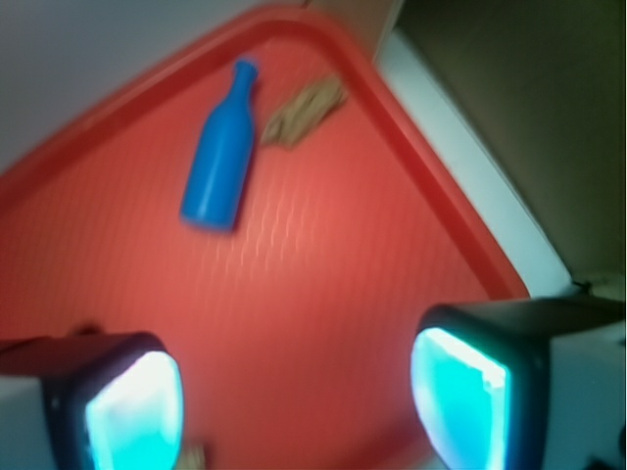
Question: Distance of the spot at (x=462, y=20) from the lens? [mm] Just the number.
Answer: 177

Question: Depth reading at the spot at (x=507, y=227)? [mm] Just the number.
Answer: 213

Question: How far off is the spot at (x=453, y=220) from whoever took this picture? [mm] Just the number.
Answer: 199

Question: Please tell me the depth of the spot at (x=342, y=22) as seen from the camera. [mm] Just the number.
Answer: 197

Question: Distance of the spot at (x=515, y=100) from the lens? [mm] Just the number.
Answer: 179

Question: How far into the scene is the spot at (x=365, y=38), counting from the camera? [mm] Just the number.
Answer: 189

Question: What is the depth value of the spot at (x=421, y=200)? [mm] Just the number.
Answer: 210

